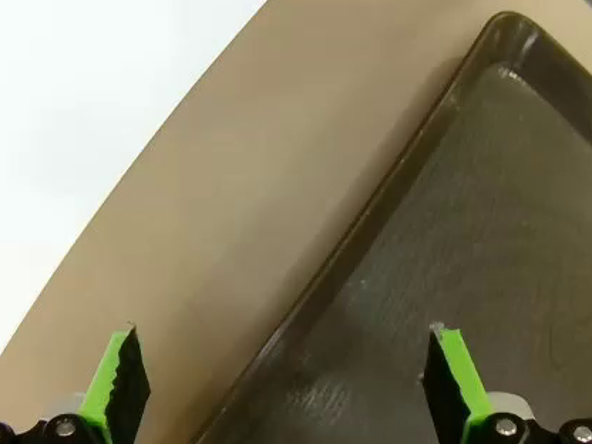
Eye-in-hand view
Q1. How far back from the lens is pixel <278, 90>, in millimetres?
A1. 265

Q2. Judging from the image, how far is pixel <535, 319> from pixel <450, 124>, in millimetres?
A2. 122

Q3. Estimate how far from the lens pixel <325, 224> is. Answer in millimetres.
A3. 262

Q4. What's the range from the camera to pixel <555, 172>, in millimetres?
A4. 284

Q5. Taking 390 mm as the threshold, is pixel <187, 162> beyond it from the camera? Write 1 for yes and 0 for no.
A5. 0

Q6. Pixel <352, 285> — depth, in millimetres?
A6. 254

